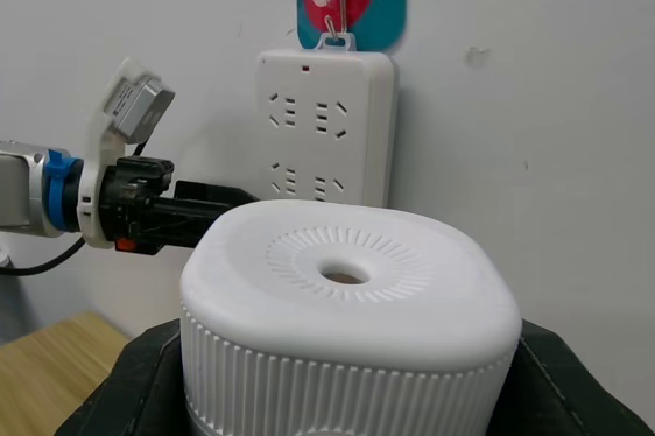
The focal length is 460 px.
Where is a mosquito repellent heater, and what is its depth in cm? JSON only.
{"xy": [347, 371], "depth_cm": 6.2}
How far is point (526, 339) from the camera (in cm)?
7.8
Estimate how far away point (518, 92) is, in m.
0.22
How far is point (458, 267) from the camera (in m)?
0.09
